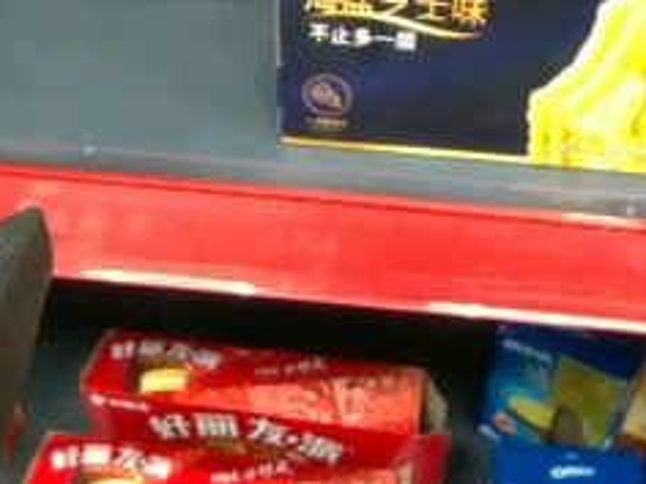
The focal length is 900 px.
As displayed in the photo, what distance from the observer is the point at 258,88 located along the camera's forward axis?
0.315 metres

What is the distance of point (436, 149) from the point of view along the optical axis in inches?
11.05

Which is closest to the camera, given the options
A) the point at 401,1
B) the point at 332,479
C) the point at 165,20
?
the point at 401,1

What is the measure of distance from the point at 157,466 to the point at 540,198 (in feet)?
1.009

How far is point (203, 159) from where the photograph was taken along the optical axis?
0.930 feet

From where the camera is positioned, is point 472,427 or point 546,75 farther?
point 472,427

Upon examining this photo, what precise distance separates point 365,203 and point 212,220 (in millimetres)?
48

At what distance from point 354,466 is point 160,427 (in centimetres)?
11.4

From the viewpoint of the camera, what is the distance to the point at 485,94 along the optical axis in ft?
0.872

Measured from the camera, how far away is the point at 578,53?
0.254m

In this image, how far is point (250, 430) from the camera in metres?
0.509

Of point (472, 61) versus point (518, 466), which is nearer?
point (472, 61)

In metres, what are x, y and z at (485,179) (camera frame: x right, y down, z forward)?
(0.050, -0.019, 0.275)

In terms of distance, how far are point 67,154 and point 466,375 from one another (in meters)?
0.419

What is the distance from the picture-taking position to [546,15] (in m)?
0.248

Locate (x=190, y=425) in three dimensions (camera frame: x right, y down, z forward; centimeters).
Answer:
(-7.6, 10.5, 51.5)

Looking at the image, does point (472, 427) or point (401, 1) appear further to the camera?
point (472, 427)

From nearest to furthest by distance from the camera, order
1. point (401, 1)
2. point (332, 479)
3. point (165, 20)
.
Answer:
point (401, 1)
point (165, 20)
point (332, 479)

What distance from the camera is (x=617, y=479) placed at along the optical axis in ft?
1.536

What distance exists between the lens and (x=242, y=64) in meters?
0.326

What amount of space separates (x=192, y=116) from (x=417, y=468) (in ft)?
0.979

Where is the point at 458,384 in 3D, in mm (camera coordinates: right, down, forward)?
(97, 102, 641)

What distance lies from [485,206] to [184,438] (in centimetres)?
30.5
